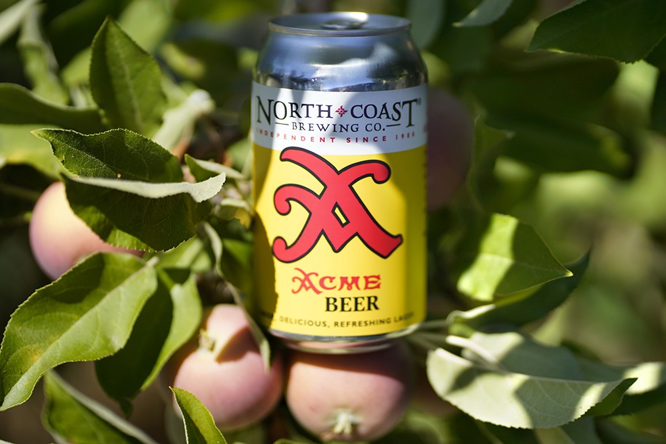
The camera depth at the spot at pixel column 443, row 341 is 52.5 centimeters.
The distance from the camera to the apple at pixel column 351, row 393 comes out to 49.7 centimeters.
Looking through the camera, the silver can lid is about 48.5 centimeters away.
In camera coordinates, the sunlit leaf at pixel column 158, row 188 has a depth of 43.5 centimeters.
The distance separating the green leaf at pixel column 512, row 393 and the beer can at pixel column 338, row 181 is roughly 10.5 centimeters.
